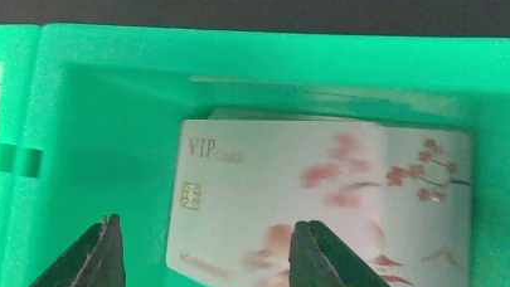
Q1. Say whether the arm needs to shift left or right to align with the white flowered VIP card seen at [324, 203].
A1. Right.

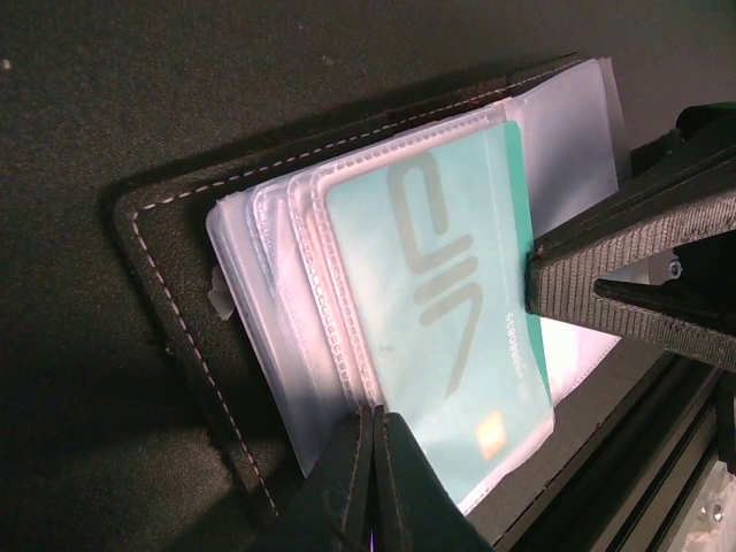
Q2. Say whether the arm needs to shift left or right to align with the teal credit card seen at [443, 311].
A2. Right.

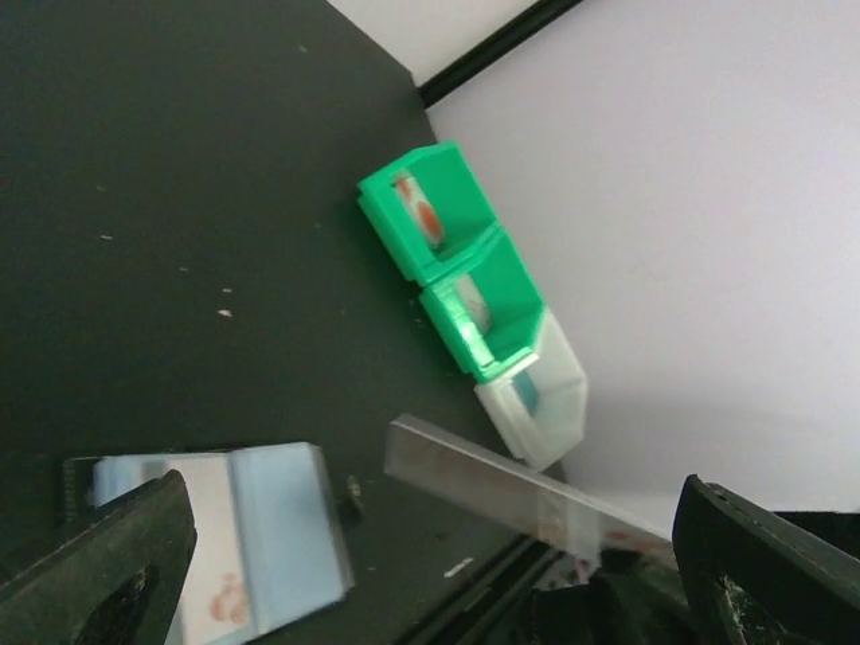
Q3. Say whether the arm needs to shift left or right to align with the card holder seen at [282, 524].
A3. Left.

